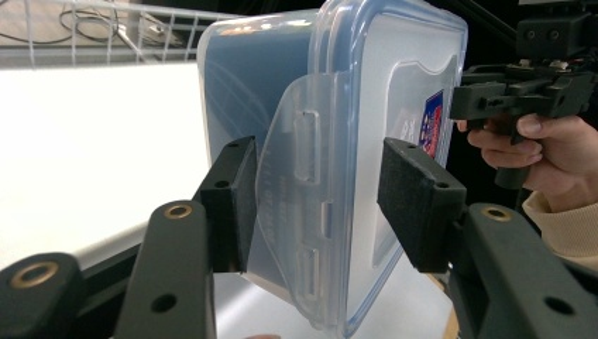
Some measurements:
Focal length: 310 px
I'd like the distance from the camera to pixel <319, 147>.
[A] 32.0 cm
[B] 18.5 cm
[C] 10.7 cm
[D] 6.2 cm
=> [C]
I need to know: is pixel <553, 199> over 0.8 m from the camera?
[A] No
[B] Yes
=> [A]
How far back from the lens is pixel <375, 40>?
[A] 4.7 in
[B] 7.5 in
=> [A]
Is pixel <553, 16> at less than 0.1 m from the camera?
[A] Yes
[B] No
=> [B]
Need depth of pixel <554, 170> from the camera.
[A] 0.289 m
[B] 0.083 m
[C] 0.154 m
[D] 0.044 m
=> [A]
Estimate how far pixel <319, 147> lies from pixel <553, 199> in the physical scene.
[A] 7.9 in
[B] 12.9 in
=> [B]
